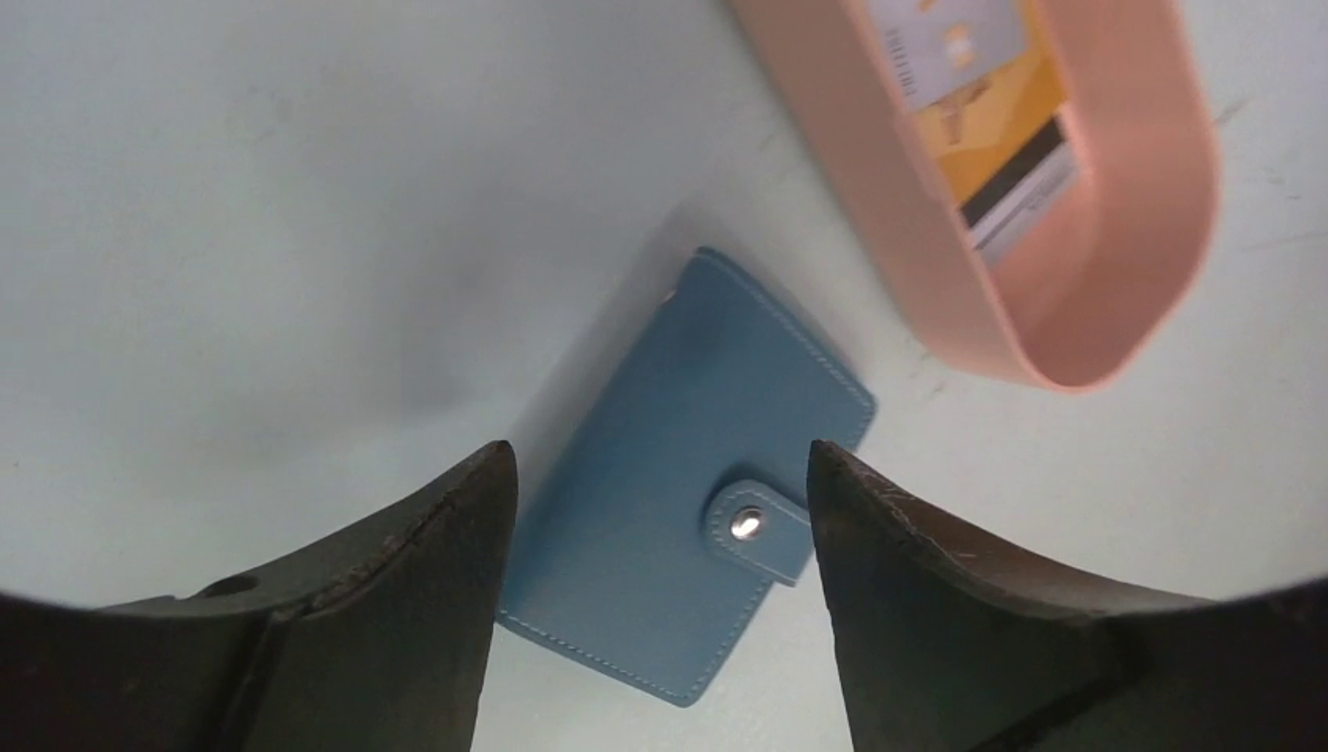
the card holder width = 4.1 inches
the metal snap stud-the pink tray closer to camera = the metal snap stud
